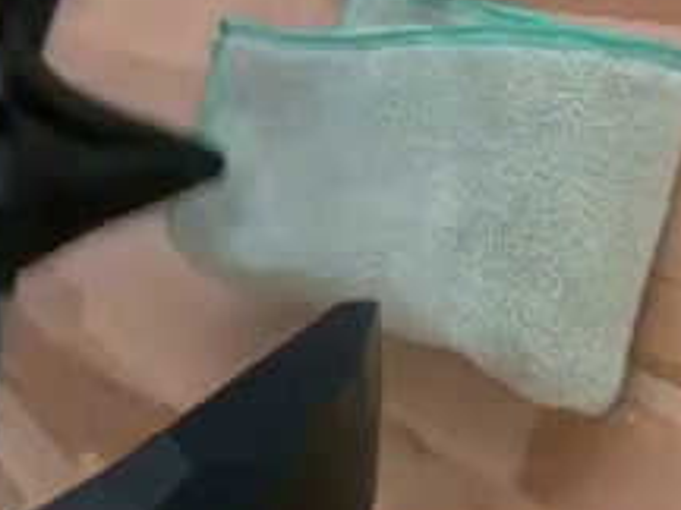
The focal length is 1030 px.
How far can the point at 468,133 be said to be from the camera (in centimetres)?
26.9

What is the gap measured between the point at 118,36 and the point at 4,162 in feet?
0.987

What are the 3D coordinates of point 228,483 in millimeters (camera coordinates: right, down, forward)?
(-7, 15, 70)

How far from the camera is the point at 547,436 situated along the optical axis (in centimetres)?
27.8

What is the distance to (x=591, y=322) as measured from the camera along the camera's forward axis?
0.813 feet

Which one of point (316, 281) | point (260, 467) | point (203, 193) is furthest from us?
point (203, 193)

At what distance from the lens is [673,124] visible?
0.241m

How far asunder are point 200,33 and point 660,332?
31.3 centimetres

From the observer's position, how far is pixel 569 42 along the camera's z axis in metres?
0.250

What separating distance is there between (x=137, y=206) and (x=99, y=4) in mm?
311

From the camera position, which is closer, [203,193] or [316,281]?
[316,281]

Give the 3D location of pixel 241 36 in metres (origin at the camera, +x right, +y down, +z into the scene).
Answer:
(-0.034, -0.078, 0.366)

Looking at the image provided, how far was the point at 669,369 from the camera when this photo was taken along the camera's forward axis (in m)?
0.250

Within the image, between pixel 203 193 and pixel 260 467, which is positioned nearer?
pixel 260 467

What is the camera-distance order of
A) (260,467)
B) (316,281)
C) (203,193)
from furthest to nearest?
(203,193), (316,281), (260,467)

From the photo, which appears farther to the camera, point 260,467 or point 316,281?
point 316,281

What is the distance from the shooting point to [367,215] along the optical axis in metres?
0.295

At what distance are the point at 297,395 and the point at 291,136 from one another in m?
0.252

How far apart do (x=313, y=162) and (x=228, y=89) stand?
6.4 centimetres

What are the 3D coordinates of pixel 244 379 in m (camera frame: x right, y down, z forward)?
(-0.008, 0.010, 0.088)

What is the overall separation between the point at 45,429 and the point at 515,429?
0.316 meters

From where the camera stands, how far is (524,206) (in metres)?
0.254

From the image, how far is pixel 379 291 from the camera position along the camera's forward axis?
28.7cm
